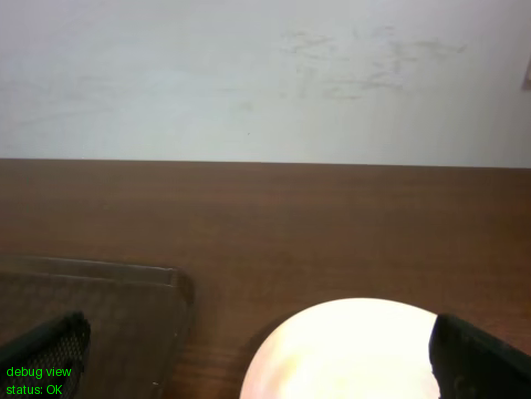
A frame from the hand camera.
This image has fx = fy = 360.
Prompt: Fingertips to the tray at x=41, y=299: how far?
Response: about 13.2 in

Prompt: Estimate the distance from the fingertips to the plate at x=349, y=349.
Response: about 8.7 in

